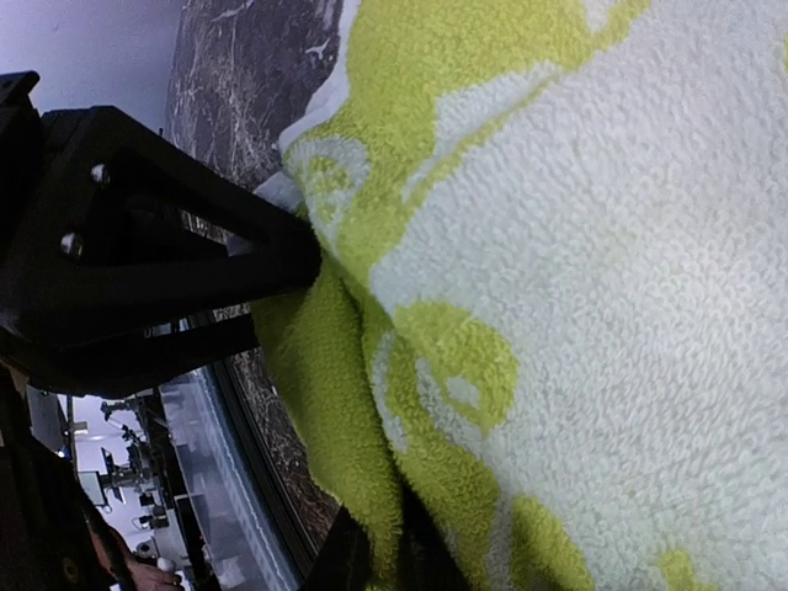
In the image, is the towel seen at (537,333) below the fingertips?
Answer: no
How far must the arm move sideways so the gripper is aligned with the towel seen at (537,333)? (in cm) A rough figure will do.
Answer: 2 centimetres to the right
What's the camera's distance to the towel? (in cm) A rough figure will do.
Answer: roughly 6 centimetres
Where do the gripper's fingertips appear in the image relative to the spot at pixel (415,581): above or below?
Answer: above
